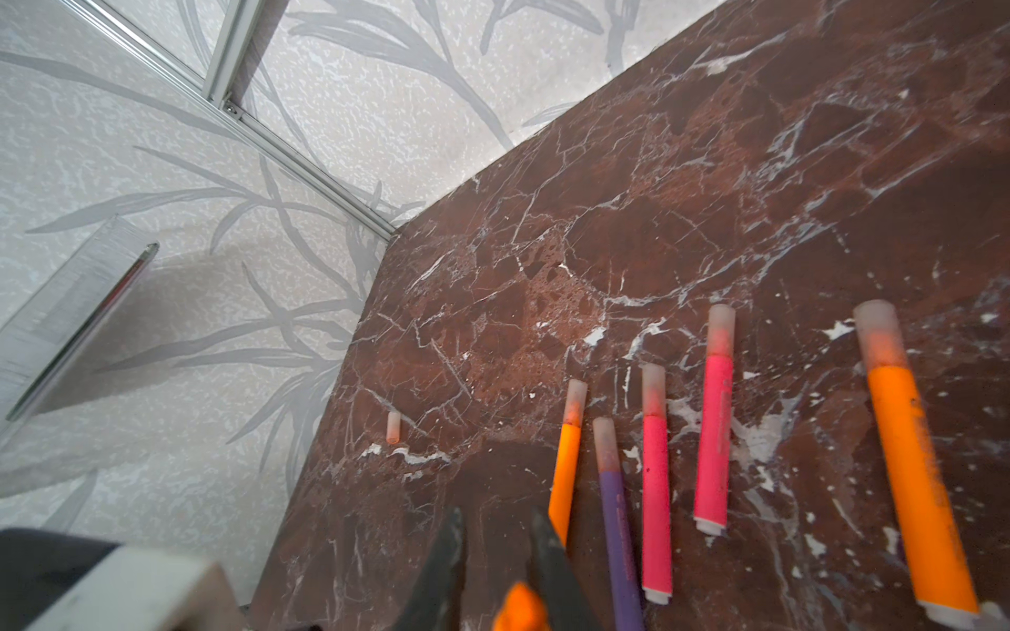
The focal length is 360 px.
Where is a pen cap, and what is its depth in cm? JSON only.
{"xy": [878, 332], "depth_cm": 18.3}
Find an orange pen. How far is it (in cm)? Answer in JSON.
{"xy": [892, 408], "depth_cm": 16.9}
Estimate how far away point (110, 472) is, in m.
0.501
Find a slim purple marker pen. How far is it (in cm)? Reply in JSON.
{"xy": [612, 482], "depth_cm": 24.1}
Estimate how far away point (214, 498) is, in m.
0.576
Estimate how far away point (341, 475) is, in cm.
51.4
